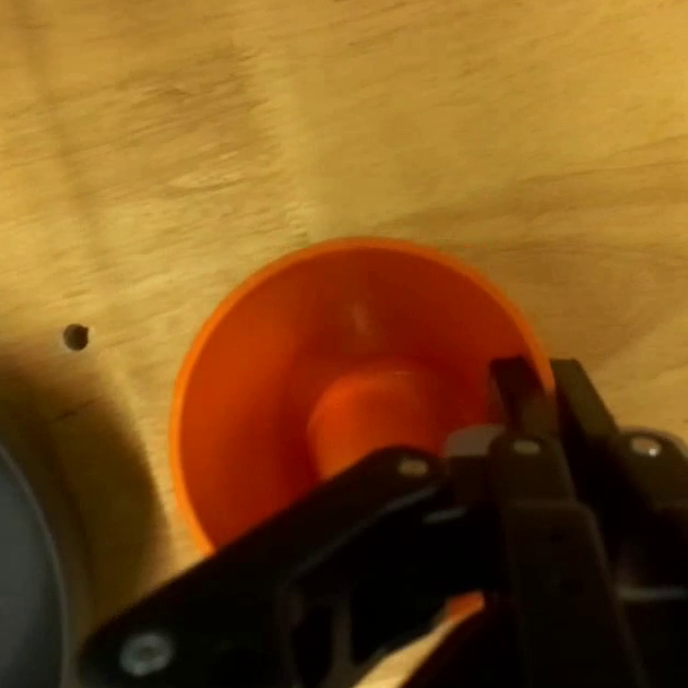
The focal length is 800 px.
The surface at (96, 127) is 0.0 cm above the table.
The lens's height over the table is 27.7 cm.
